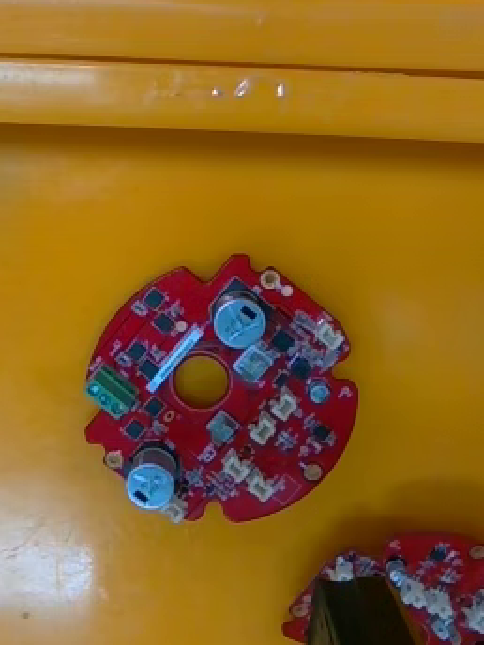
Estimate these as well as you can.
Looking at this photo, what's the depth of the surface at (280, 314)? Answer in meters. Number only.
0.252
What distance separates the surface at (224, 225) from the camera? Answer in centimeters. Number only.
24.7
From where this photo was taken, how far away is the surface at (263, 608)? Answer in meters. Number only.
0.300
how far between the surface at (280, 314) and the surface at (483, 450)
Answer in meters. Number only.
0.098
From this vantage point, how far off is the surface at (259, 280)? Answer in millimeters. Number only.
249
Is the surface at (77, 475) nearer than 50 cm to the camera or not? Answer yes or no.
yes
